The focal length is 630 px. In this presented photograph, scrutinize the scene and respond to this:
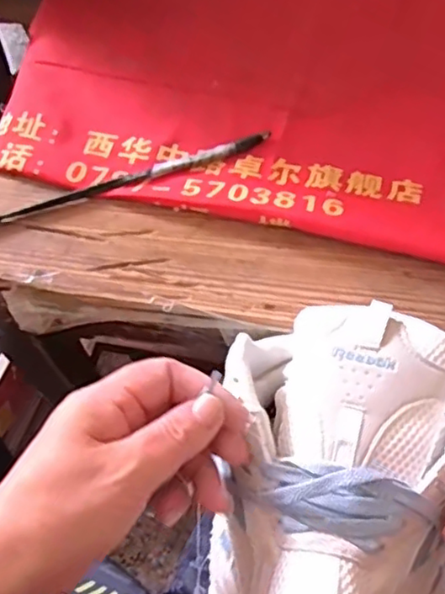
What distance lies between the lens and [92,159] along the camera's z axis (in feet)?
1.447

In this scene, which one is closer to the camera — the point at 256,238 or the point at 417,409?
the point at 417,409

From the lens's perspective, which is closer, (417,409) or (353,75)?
(417,409)

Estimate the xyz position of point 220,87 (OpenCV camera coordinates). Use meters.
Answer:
(-0.001, -0.152, 0.464)

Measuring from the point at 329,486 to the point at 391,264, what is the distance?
16.0 cm

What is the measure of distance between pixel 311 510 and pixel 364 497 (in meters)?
0.025

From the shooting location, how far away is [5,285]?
1.335 feet

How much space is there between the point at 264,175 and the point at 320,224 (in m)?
0.054

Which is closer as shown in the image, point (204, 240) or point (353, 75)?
point (204, 240)

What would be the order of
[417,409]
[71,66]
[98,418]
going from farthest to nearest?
[71,66] > [417,409] > [98,418]

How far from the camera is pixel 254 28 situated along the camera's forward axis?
0.479m

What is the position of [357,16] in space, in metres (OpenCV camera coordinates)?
(0.100, -0.208, 0.479)

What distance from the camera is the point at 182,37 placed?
48.6cm

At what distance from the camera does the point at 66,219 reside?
0.421m

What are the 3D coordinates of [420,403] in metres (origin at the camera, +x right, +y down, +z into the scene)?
(0.097, 0.052, 0.308)

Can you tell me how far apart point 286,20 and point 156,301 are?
0.243 m

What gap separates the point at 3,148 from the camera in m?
0.445

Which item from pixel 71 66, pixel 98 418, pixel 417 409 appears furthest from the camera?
pixel 71 66

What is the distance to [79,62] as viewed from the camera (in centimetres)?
48.0

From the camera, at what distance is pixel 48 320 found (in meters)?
0.415

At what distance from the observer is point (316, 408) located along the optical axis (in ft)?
1.034

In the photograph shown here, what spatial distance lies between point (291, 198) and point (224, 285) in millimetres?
70

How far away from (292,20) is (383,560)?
377mm
